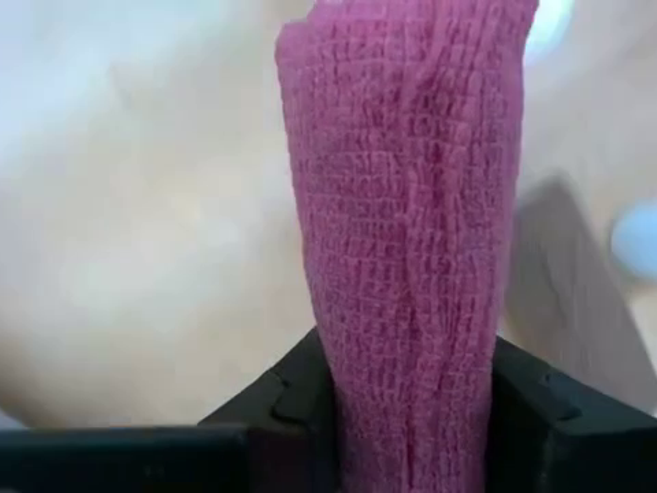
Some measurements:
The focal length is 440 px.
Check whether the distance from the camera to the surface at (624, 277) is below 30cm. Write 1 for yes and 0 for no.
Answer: 1
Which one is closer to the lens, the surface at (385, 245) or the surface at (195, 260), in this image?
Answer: the surface at (385, 245)
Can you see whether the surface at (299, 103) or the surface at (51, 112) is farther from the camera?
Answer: the surface at (51, 112)
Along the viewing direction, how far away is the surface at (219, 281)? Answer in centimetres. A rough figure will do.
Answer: 19cm
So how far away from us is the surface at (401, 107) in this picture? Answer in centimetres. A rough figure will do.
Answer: 6cm
